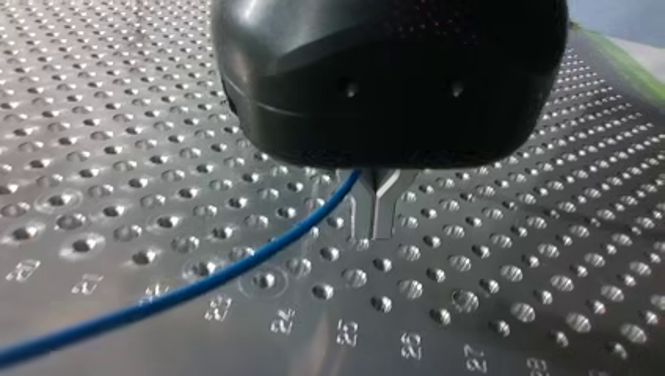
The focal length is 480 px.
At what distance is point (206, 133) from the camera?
236mm

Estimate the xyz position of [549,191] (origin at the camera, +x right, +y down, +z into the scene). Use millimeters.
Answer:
(109, -6, 245)

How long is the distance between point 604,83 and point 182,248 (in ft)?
1.384

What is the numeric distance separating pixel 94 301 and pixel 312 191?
97mm

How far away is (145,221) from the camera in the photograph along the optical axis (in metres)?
0.173

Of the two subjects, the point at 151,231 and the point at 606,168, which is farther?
the point at 606,168

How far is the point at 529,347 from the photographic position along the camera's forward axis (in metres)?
0.155

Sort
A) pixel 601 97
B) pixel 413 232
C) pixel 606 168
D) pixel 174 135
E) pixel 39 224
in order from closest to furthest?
pixel 39 224
pixel 413 232
pixel 174 135
pixel 606 168
pixel 601 97

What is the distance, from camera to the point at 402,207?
21.0cm

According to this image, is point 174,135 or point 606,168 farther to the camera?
point 606,168

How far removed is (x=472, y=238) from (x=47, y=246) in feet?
0.513

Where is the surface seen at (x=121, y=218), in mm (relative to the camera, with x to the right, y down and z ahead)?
(-78, 6, 172)

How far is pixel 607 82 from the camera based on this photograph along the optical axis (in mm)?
447

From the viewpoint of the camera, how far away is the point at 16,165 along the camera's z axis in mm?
188

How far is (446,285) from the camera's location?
17.2 cm

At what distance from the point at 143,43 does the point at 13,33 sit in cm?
7.7

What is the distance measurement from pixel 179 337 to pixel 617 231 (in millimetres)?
199

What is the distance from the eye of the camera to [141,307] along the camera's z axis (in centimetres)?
14.1

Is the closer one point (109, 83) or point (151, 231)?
point (151, 231)

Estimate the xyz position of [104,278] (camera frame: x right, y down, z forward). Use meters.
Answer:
(-0.072, 0.023, 0.148)

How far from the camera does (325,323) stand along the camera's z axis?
0.148m

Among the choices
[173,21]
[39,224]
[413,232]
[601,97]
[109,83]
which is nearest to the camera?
[39,224]

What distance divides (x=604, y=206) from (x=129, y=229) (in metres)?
0.222
